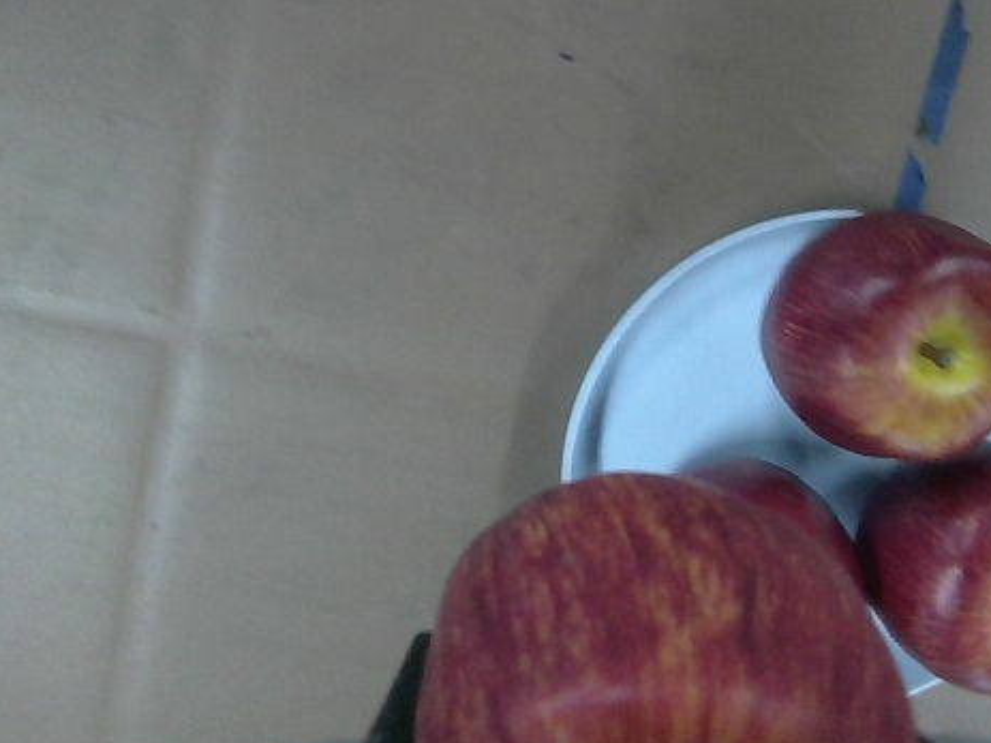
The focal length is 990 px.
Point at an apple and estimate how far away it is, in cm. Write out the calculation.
Position in the image: (900, 322)
Edge pixels: (844, 446), (954, 225)
Apparent size = √((954 − 844)² + (446 − 225)²) = 247 px
True size ≈ 7.2 cm
Distance = focal length × true size ÷ apparent size = 990 × 7.2 ÷ 247 = 28.9 cm
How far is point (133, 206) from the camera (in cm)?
33.3
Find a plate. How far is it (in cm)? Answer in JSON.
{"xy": [677, 397], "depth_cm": 34.8}
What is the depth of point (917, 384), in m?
0.282
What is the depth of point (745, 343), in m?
0.344
